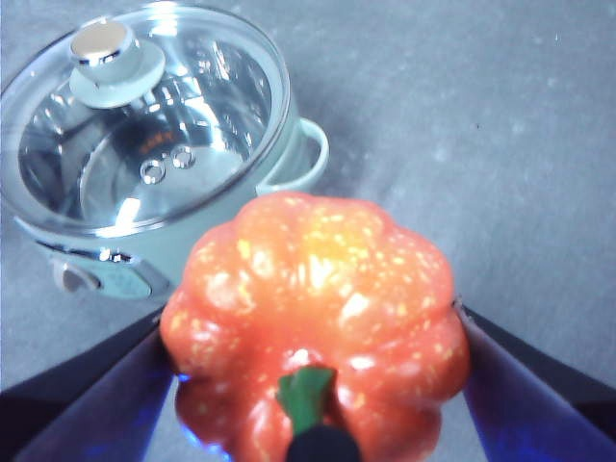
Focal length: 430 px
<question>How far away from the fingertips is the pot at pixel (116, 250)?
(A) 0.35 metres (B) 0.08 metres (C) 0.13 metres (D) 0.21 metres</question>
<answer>D</answer>
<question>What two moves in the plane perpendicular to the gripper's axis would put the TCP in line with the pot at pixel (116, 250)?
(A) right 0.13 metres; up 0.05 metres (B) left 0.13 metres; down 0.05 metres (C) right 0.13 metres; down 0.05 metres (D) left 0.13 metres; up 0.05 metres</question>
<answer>B</answer>
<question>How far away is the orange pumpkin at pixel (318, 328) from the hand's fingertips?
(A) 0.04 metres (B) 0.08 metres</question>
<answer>A</answer>
